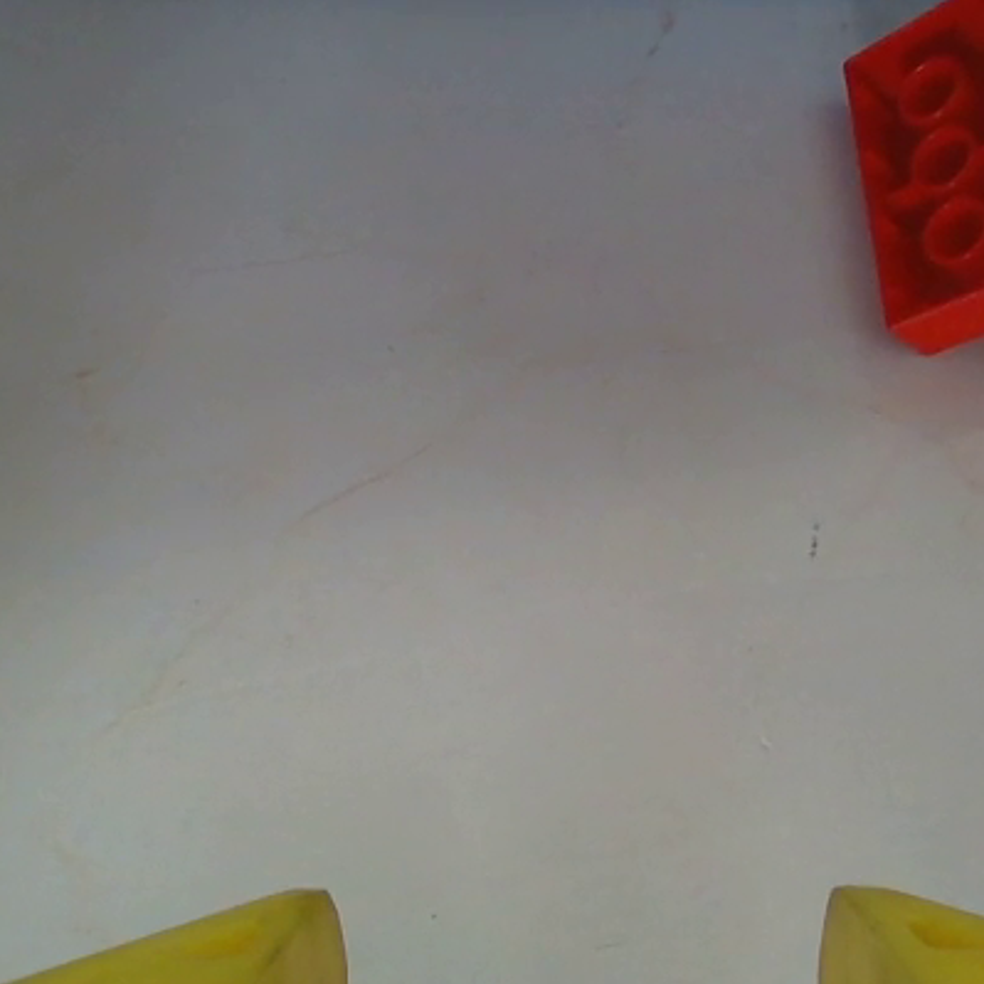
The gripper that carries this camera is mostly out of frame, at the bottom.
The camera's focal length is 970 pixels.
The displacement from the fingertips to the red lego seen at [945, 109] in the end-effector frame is three inches to the right, three inches up and six inches forward.
